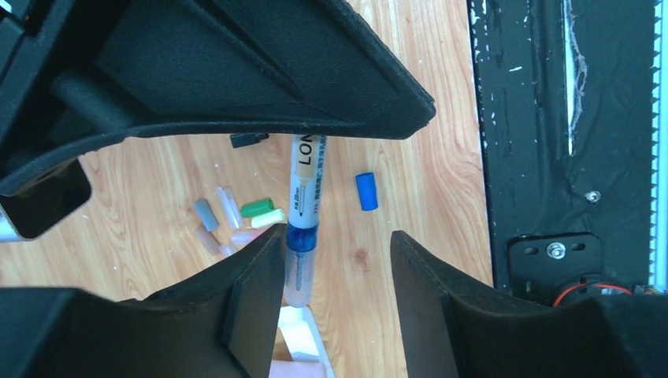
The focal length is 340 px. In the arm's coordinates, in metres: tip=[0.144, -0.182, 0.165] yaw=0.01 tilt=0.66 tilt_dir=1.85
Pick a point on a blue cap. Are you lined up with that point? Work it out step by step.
Blue cap: pixel (365, 179)
Going straight down, the gripper lands at: (375, 174)
Gap right in the picture ≈ -0.008 m
Gap up in the picture ≈ -0.004 m
Picture right, in the arm's axes = (cos(yaw), sin(yaw)) = (cos(0.01), sin(0.01)) = (1.000, 0.010)
Picture up, in the arm's axes = (-sin(yaw), cos(yaw)) = (-0.010, 1.000)
Move = gap right × picture right + gap up × picture up = -0.008 × (1.000, 0.010) + (-0.004) × (-0.010, 1.000) = (-0.008, -0.004) m
New position = tip + move = (0.144, -0.182) + (-0.008, -0.004) = (0.136, -0.186) m
Length of the move = √((-0.008)² + (-0.004)²) = 0.009 m
Lined up (within 0.02 m)? 0.009 < 0.02, so yes
